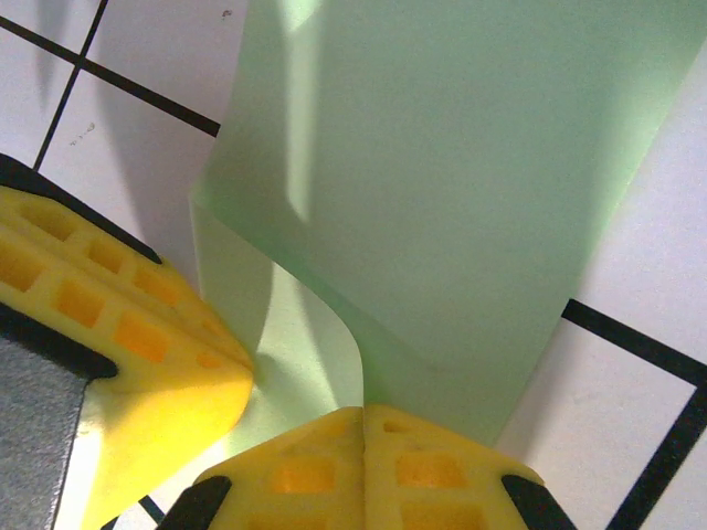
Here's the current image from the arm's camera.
How far does the camera sit from the point at 140,207?
A: 90 millimeters B: 60 millimeters C: 133 millimeters

C

Let me know the depth of the point at 562,110.
A: 54 millimeters B: 21 millimeters C: 34 millimeters D: 85 millimeters

D

Distance, the point at 140,207 to the point at 287,343?
A: 68 millimeters B: 40 millimeters

A

What's the front-to-back distance from the point at 39,329 to the point at 287,343, relative to the camera?
A: 63 millimeters B: 42 millimeters

B

Find the real distance, not the image one, between the point at 39,329 and the point at 688,198.
A: 22 millimeters B: 10 millimeters C: 49 millimeters D: 107 millimeters

D

Please report the distance between the lens and the point at 688,198.
A: 75 millimeters B: 46 millimeters

A

the depth at the point at 149,307?
A: 176 millimeters B: 357 millimeters C: 87 millimeters

C

